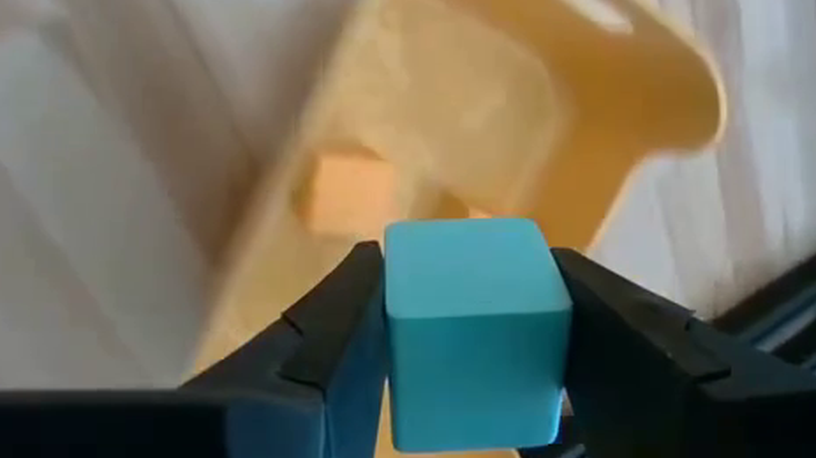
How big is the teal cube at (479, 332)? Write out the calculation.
Real size ~ 4.1 cm
Endpoints: (474, 218), (485, 450)
Size in the image = sqrt((485 - 474)**2 + (450 - 218)**2) = 232 px
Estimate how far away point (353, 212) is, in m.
0.22
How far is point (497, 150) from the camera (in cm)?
26.2
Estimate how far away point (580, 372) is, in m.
0.09
